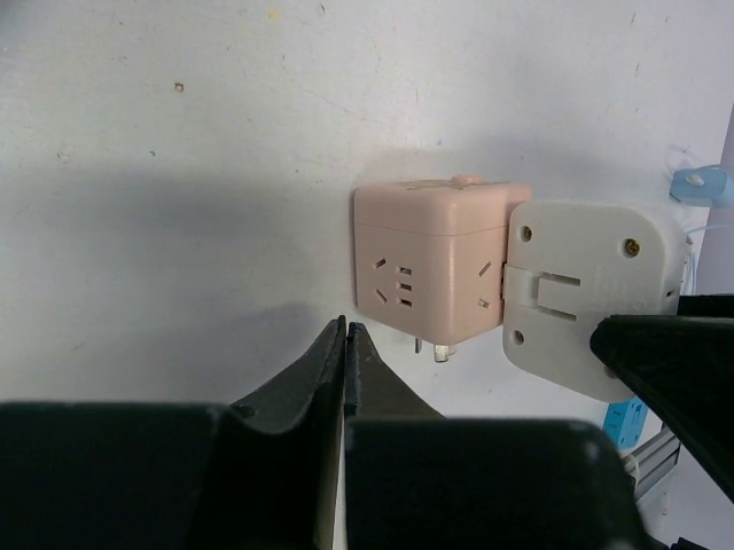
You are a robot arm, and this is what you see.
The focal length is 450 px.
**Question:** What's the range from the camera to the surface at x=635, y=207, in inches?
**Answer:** approx. 5.3 inches

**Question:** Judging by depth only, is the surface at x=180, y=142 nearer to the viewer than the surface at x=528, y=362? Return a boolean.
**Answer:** true

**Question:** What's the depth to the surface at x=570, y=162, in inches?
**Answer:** approx. 11.9 inches

